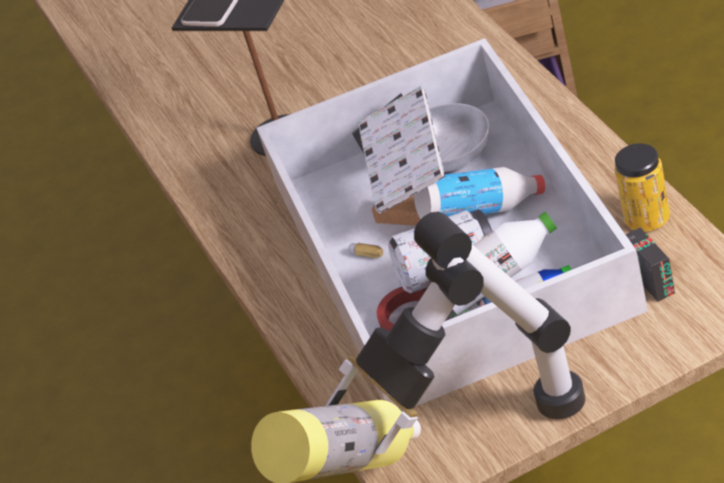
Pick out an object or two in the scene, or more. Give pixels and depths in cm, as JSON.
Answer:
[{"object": "bottle", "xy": [477, 192], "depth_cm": 297.0}]

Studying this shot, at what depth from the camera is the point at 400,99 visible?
9.982 feet

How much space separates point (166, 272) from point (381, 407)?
1.671 metres

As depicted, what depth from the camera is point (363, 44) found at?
3.467 m

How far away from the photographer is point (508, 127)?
3189 mm

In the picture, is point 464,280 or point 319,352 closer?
point 464,280

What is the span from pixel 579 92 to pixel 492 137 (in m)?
1.159

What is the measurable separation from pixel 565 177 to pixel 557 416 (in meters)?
0.427

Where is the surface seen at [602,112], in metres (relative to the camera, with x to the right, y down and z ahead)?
(0.520, -0.278, 4.225)

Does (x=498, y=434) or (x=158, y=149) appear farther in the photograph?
(x=158, y=149)

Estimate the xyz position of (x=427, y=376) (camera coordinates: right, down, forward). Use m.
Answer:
(0.082, 0.170, 2.465)

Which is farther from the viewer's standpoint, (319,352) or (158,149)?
(158,149)

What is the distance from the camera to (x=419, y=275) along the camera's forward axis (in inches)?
111.99

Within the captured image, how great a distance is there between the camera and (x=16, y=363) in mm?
4063

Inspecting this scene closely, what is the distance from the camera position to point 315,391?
111.95 inches

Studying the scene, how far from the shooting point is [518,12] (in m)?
3.911

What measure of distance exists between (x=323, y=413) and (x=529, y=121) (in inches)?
30.50

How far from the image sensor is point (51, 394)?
13.012 ft
